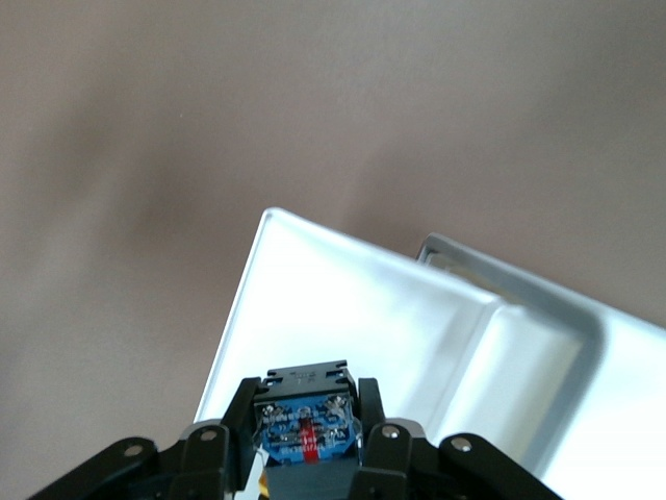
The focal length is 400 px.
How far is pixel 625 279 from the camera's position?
0.41m

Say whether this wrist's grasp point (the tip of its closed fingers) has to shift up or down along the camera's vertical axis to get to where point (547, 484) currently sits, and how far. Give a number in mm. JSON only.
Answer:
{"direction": "down", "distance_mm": 119}

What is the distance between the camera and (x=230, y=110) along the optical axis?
39.0cm

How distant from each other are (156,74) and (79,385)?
1.108ft

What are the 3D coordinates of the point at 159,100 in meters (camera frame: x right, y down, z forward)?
(-0.171, -0.147, 0.388)

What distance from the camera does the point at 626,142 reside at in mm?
390

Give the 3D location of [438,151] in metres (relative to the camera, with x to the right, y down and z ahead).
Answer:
(0.101, -0.098, 0.393)

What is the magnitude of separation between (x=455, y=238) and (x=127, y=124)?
34.3 cm

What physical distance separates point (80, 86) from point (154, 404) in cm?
33.3

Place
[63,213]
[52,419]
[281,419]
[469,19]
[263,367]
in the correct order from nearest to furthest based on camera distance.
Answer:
[281,419] < [263,367] < [469,19] < [63,213] < [52,419]

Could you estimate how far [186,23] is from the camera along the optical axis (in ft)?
1.24

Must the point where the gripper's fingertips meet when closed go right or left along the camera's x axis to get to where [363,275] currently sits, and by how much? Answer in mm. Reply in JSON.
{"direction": "right", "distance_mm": 30}

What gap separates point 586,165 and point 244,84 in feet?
1.13

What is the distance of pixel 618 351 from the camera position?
0.986ft

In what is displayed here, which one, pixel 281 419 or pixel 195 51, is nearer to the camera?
pixel 281 419

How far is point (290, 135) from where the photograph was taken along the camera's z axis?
0.39 meters

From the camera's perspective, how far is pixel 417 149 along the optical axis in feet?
1.29

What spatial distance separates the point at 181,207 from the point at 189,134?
72mm

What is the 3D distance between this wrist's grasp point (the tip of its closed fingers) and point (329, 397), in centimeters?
2.6

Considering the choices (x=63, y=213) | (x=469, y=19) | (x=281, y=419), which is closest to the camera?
(x=281, y=419)

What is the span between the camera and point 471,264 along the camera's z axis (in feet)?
1.29

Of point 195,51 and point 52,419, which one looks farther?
point 52,419

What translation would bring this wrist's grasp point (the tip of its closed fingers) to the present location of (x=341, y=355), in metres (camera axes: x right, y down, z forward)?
(0.015, 0.013, 0.119)

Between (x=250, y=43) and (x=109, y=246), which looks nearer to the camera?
(x=250, y=43)

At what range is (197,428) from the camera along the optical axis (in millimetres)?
119

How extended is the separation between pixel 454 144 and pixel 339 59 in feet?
0.45

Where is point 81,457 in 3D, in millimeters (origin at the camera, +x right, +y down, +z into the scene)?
(-284, 230, 446)
